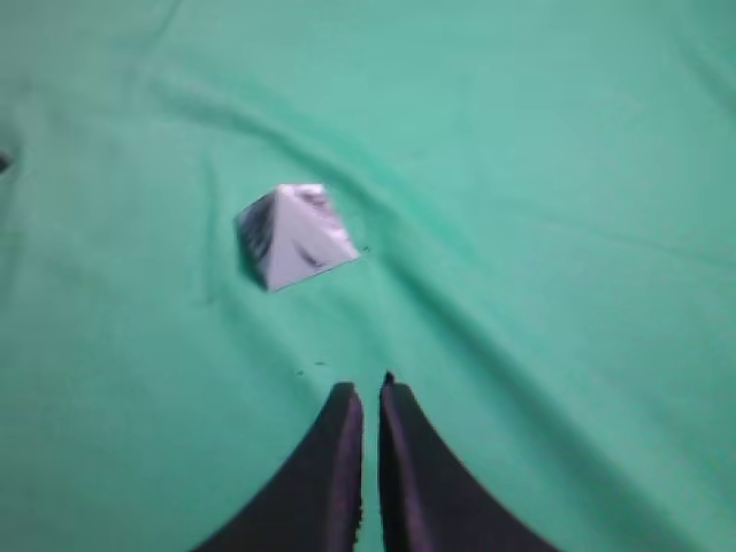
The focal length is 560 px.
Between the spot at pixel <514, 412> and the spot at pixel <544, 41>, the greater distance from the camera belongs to the spot at pixel <544, 41>.
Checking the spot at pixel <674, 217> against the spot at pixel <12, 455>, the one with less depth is the spot at pixel <12, 455>.
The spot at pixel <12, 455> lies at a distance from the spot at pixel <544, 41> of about 45.3 centimeters.
